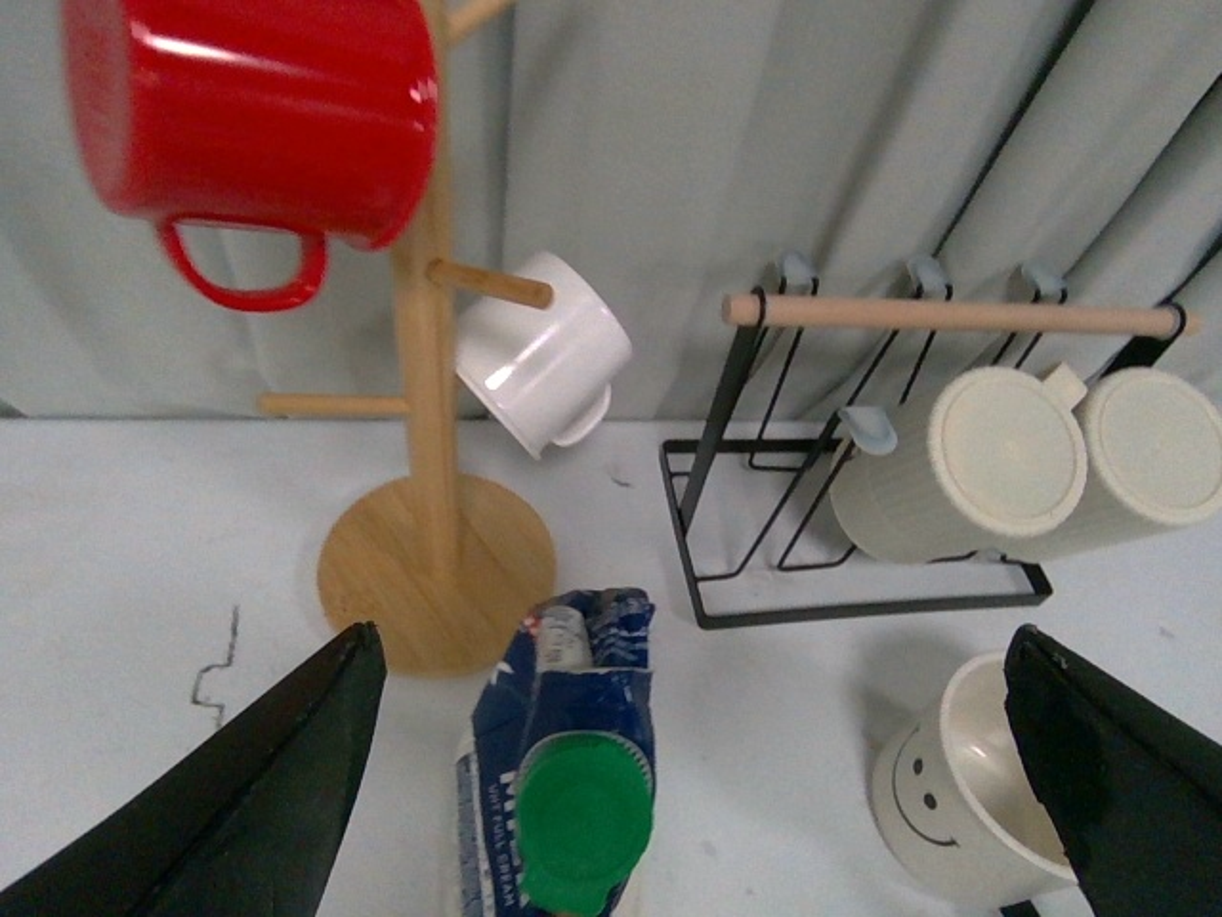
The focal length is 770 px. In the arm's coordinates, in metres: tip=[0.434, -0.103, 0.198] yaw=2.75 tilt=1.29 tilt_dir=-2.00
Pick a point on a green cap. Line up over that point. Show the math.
Green cap: pixel (583, 784)
Where the gripper would land: (590, 836)
Error right in the image ≈ -0.003 m
Error up in the image ≈ 0.009 m
Image right, in the arm's axes = (cos(yaw), sin(yaw)) = (cos(2.75), sin(2.75)) = (-0.924, 0.382)
Image up, in the arm's axes = (-sin(yaw), cos(yaw)) = (-0.382, -0.924)
Move = error right × image right + error up × image up = -0.003 × (-0.924, 0.382) + 0.009 × (-0.382, -0.924) = (-0.001, -0.009) m
New position = tip + move = (0.434, -0.103) + (-0.001, -0.009) = (0.433, -0.112) m
Distance to move = √((-0.001)² + (-0.009)²) = 0.009 m
Lined up to begin with (within 0.02 m)? 0.009 < 0.02, so yes
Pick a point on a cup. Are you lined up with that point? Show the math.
Cup: pixel (281, 115)
Where the gripper would land: (590, 836)
Error right in the image ≈ -0.087 m
Error up in the image ≈ 0.122 m
Image right, in the arm's axes = (cos(yaw), sin(yaw)) = (cos(2.75), sin(2.75)) = (-0.924, 0.382)
Image up, in the arm's axes = (-sin(yaw), cos(yaw)) = (-0.382, -0.924)
Move = error right × image right + error up × image up = -0.087 × (-0.924, 0.382) + 0.122 × (-0.382, -0.924) = (0.034, -0.146) m
New position = tip + move = (0.434, -0.103) + (0.034, -0.146) = (0.468, -0.249) m
Distance to move = √(0.034² + (-0.146)²) = 0.150 m
Lined up (within 0.02 m)? 0.150 ≥ 0.02, so no
